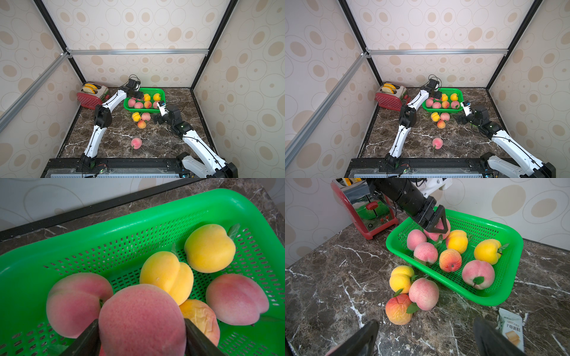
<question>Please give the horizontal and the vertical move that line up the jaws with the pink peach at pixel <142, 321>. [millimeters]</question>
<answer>0 millimeters to the right, then 24 millimeters up</answer>
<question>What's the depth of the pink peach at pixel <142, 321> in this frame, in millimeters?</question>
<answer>70 millimeters</answer>
